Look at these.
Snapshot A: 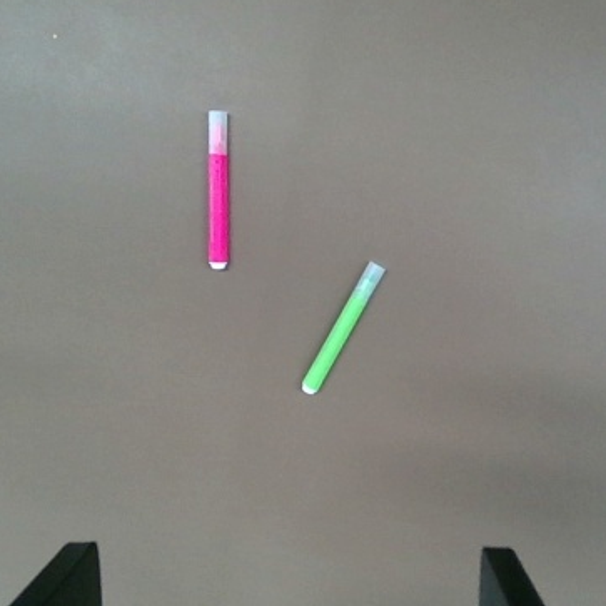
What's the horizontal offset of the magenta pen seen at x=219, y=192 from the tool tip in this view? left by 8.9 cm
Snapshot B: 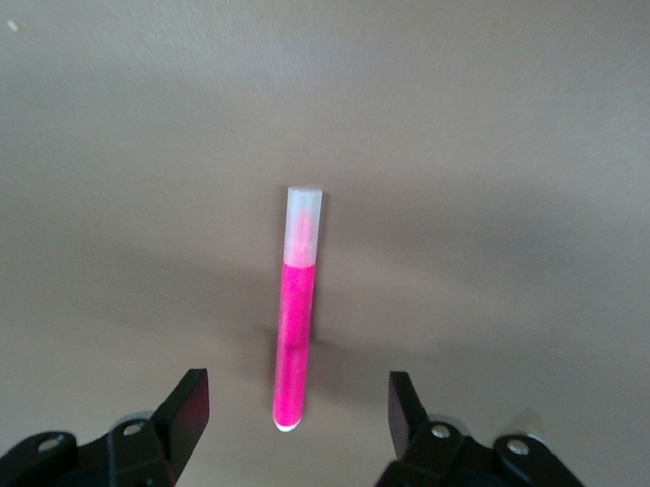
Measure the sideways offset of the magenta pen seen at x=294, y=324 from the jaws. left by 0.6 cm
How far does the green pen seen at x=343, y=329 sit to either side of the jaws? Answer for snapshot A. right by 1.8 cm
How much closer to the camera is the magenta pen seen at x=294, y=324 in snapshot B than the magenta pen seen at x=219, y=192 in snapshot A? 36.2 cm
